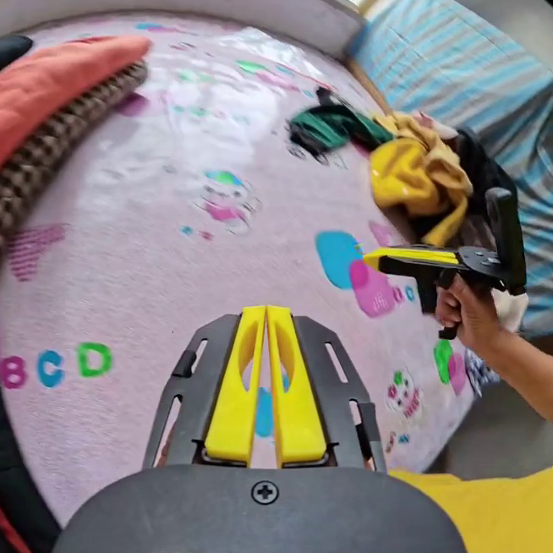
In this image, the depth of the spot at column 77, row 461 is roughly 14.5 cm.
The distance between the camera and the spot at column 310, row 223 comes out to 46.7 cm.
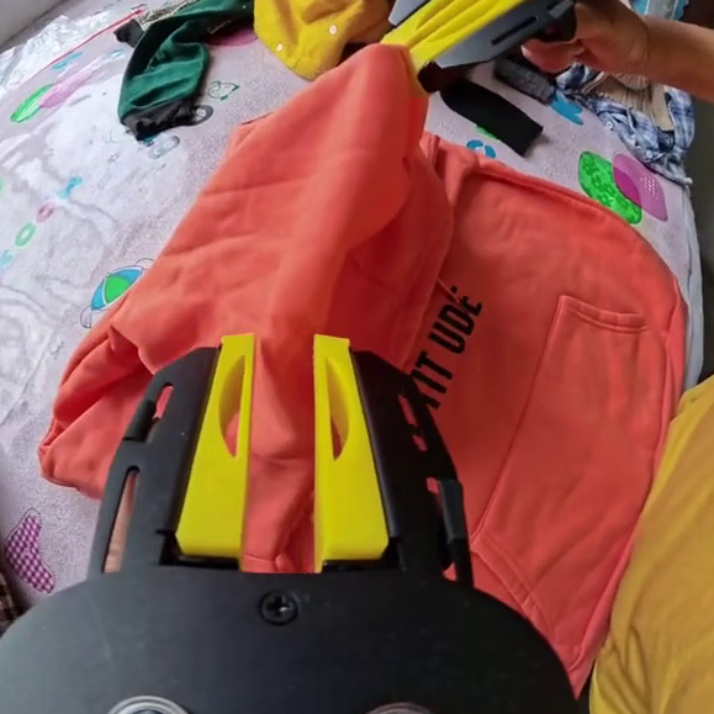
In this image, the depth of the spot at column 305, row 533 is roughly 26.4 cm.
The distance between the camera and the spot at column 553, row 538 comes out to 28.5 cm.
